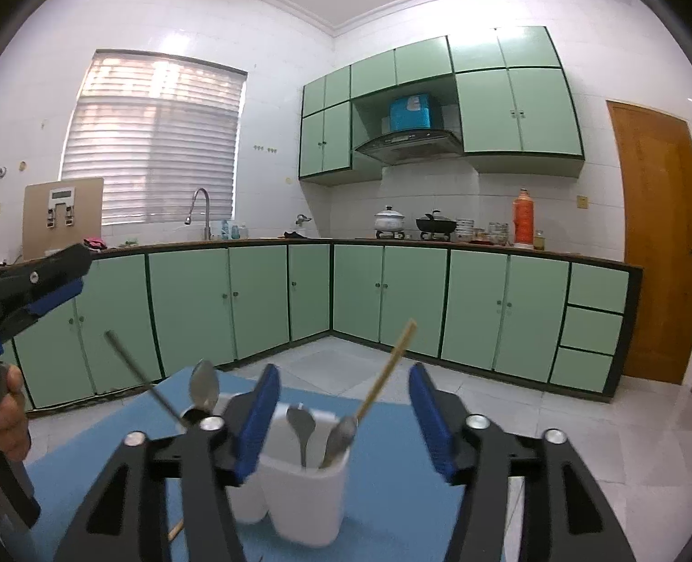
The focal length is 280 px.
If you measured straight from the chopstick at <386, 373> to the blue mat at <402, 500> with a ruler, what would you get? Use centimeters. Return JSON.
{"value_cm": 18.1}

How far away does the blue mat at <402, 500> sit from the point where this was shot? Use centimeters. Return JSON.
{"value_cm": 23.0}

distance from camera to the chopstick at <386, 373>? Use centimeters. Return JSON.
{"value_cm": 18.6}

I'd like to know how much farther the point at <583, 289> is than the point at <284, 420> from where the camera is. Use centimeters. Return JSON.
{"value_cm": 83.8}

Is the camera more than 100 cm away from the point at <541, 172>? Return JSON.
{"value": true}

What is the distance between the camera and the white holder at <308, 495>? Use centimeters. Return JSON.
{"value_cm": 15.3}

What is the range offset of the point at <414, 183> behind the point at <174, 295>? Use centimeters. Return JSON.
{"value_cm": 95.9}

